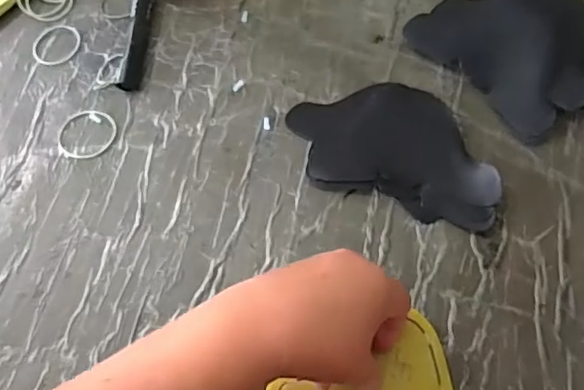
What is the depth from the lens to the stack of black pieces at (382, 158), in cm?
45.4
